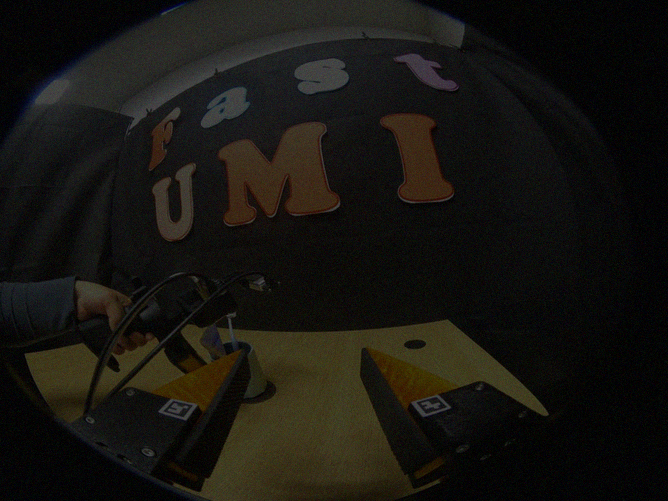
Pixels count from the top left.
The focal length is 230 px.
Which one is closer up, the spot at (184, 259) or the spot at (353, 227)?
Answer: The spot at (353, 227).
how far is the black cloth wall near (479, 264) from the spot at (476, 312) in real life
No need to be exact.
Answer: 0.15 metres.
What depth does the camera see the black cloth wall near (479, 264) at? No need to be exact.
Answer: 0.49 metres.
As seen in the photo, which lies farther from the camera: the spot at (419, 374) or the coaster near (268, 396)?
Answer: The coaster near (268, 396).
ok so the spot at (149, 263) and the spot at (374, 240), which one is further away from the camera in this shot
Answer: The spot at (149, 263).
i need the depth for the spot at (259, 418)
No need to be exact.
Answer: 0.22 metres.
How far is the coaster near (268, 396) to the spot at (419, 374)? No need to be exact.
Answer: 0.30 metres.
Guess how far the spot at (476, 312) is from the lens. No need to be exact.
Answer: 0.51 metres.
